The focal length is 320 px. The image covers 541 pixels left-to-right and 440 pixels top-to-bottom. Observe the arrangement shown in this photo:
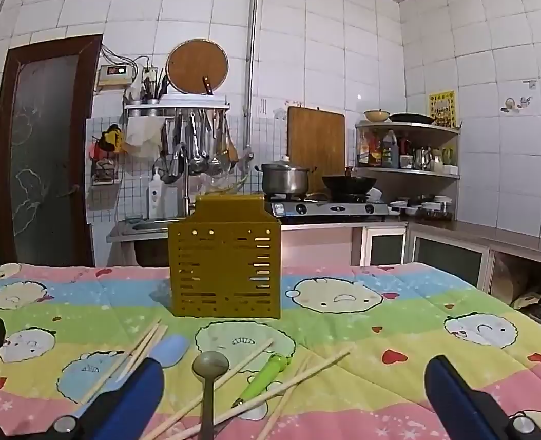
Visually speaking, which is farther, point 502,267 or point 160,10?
point 160,10

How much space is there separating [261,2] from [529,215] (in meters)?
2.189

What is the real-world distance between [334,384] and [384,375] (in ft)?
0.165

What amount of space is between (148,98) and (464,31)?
217.9cm

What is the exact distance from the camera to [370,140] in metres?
2.157

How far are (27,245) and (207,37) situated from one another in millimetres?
1627

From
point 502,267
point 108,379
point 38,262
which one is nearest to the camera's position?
point 108,379

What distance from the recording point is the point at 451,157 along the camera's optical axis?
6.286 ft

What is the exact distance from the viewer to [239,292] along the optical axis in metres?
0.415

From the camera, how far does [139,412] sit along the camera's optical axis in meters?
0.076

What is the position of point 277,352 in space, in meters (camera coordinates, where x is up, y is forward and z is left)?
(-0.142, 0.319, -0.007)

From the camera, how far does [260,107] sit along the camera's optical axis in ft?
6.215

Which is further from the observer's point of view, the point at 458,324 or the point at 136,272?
the point at 136,272

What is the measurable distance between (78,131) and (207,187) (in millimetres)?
848

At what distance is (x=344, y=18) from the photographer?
2.062 meters

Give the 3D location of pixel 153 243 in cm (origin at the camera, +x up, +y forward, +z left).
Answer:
(-8.6, 126.3, 49.3)

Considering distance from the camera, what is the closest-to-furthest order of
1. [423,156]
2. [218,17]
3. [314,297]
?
[314,297]
[218,17]
[423,156]

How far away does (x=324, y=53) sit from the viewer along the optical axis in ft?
6.649

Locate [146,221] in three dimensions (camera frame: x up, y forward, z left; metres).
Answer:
(0.009, 1.532, 0.636)

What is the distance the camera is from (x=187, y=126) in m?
1.667

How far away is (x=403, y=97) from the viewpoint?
92.09 inches

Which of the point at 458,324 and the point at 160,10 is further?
the point at 160,10

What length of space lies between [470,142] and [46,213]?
269.9 centimetres
